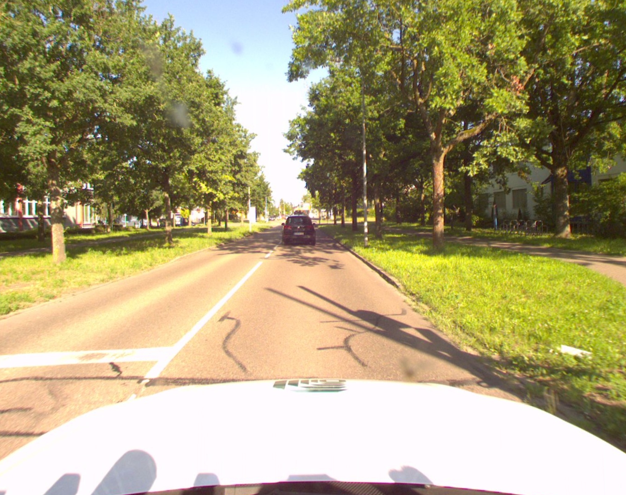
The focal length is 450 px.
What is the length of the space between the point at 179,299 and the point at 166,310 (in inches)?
38.2

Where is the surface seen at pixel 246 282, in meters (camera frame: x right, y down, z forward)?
(-1.59, 0.80, 10.61)

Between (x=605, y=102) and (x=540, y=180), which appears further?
(x=540, y=180)

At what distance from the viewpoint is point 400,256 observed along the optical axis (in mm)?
15265

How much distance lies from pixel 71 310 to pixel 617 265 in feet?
43.5

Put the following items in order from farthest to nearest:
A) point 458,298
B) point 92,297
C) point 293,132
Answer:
point 293,132 > point 92,297 > point 458,298

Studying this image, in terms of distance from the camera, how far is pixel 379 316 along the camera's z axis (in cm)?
705

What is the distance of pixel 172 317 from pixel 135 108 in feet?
25.9

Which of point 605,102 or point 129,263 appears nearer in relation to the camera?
point 129,263

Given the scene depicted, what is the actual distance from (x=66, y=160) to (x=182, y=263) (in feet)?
17.5

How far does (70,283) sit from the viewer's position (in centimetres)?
1127

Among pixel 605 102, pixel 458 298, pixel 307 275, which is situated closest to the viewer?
pixel 458 298

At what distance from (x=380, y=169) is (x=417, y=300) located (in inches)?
576

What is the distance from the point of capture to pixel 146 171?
24282 mm

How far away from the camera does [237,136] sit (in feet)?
124

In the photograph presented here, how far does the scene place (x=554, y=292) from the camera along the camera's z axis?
783 cm

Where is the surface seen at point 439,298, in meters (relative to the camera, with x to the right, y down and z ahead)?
(2.18, 0.85, 7.94)

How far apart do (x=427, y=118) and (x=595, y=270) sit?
22.2 ft

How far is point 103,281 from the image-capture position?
11486 millimetres

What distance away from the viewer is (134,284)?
36.9 feet

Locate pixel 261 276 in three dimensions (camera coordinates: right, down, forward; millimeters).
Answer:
(-1380, 719, 11708)

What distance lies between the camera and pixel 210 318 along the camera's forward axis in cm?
677

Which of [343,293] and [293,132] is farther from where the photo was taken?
[293,132]
